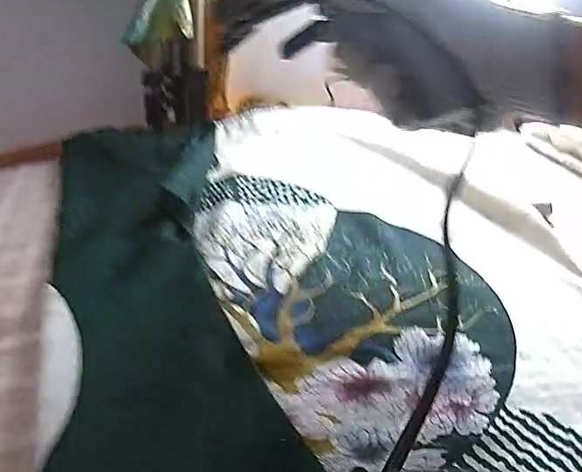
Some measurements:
Prompt: Find the depth of the spot at (445, 82).
Response: 25.7 centimeters

Prompt: What is the distance between the camera and the spot at (139, 294)?
Response: 31.9 centimeters

Prompt: Which object lies further away from the lens, the spot at (269, 187) or the spot at (340, 53)?
Response: the spot at (269, 187)

Prompt: The spot at (558, 437) vs the spot at (144, 51): is the first one nearer the camera? Reply YES or NO.
Response: YES

Prompt: Work out how far the spot at (49, 223) is from the camera's viewpoint.
Response: 43.1 centimeters

